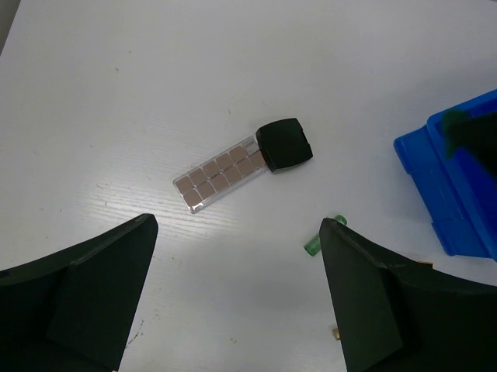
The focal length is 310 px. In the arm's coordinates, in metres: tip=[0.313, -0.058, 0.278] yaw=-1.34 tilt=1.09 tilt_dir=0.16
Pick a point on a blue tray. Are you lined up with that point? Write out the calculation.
Blue tray: pixel (458, 190)
Going straight down, the gripper lands at: (217, 239)
Error right in the image: about 0.287 m
Error up in the image: about 0.060 m
Image right, in the arm's axes = (cos(yaw), sin(yaw)) = (cos(-1.34), sin(-1.34)) = (0.229, -0.973)
Image up, in the arm's axes = (-sin(yaw), cos(yaw)) = (0.973, 0.229)
Move = error right * image right + error up * image up = 0.287 * (0.229, -0.973) + 0.060 * (0.973, 0.229) = (0.124, -0.266) m
Target = tip + move = (0.313, -0.058) + (0.124, -0.266) = (0.437, -0.324) m
Length of the move = sqrt(0.124^2 + (-0.266)^2) = 0.293 m
Lined up (within 0.02 m)? 0.293 >= 0.02, so no
